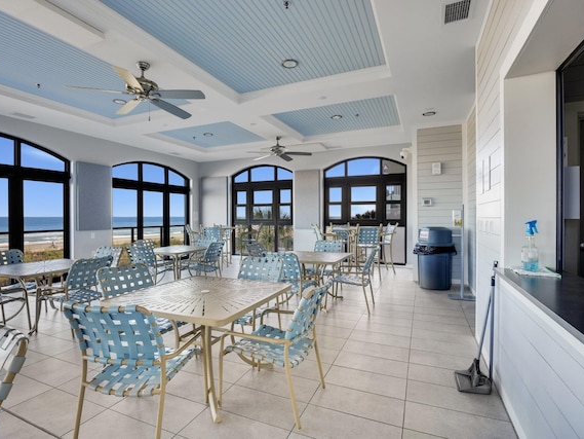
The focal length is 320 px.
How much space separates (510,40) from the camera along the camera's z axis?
218 cm

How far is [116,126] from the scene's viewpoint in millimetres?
6260

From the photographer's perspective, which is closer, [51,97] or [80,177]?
[51,97]

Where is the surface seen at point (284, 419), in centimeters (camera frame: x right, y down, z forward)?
(-5, 131, 207)

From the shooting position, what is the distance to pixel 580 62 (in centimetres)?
222

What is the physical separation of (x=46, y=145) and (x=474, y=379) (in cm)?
776

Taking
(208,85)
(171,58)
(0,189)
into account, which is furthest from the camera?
(0,189)

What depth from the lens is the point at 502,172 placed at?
2.30 metres

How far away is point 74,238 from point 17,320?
3003mm

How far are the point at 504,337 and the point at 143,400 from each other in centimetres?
262

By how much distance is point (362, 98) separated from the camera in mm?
4849

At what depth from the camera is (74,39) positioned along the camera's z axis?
10.0ft

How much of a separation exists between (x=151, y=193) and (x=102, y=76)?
490 cm

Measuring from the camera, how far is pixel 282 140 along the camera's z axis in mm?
7809

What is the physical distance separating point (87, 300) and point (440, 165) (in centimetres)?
603

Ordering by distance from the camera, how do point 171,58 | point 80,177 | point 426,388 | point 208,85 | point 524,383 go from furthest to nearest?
1. point 80,177
2. point 208,85
3. point 171,58
4. point 426,388
5. point 524,383

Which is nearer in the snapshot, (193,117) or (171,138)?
(193,117)

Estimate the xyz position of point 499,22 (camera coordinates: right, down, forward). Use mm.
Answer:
(1594, -1519, 2493)

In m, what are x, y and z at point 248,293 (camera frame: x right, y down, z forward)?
(-0.34, 0.57, 2.44)

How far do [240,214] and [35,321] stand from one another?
700 cm

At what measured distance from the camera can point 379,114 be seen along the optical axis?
6.17 meters

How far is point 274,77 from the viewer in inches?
174

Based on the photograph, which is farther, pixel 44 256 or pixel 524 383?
pixel 44 256
